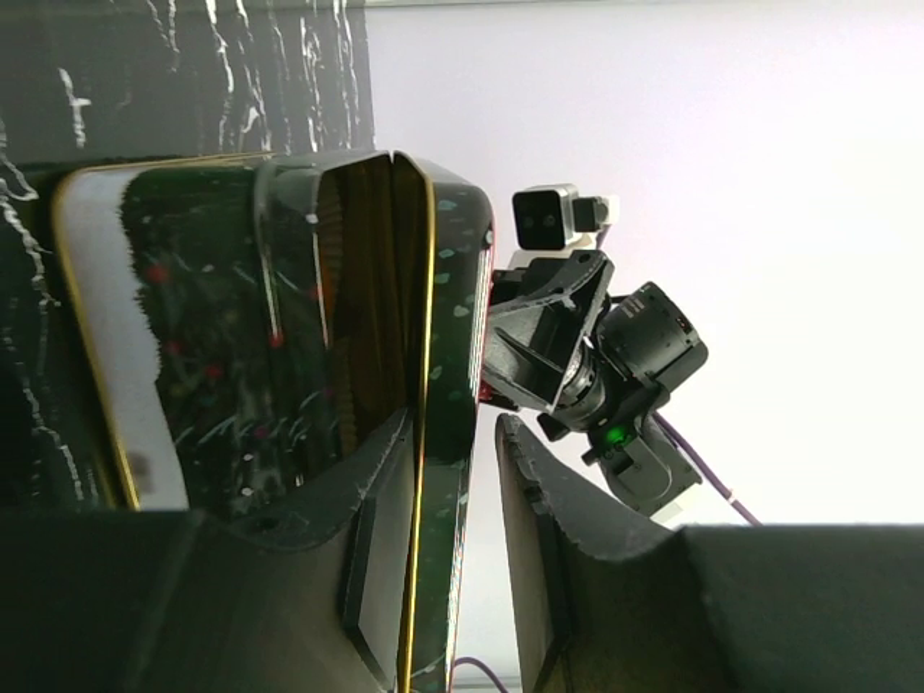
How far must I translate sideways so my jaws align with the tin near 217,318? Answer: left by 5 centimeters
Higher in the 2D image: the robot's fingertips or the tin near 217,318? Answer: the tin near 217,318
